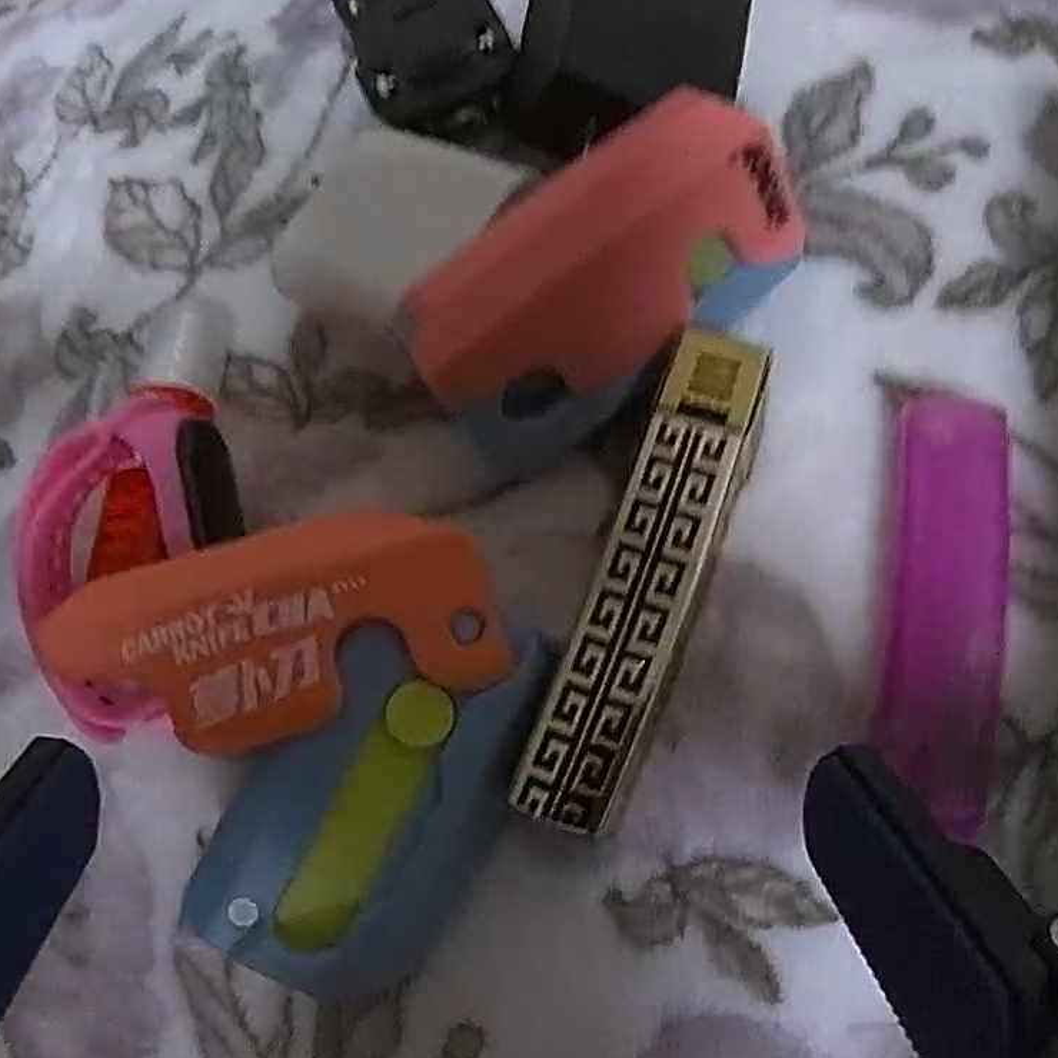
**Question:** If the camera faces along -z, as in OpenGL, which would have the larger z coordinate, the small black toy car at (419, 35) or the magenta bar at (942, 569)?
**Answer:** the magenta bar

**Question:** Scanning the image column by column from right to left, which do you reach first, the orange carrot knife at (283, 628) or the gold-patterned black bar at (644, 585)?
**Answer:** the gold-patterned black bar

**Question:** To grab the grey block at (385, 213) from the side while staying clear of the salmon toy knife at (585, 272), approach from its right or left side, camera's view?
**Answer:** left

**Question:** If an ultrasonic sensor beside the lens pinged both, which echo would return first: the small black toy car at (419, 35) or the magenta bar at (942, 569)?
**Answer:** the magenta bar

**Question:** If this picture were projected onto a translucent screen, which side would the orange carrot knife at (283, 628) be on for someone watching from behind it: left or right?
**Answer:** right

**Question:** If a scanner swept across the photo starting from its left edge, which would it reach first, the small black toy car at (419, 35) or the salmon toy knife at (585, 272)?
**Answer:** the small black toy car

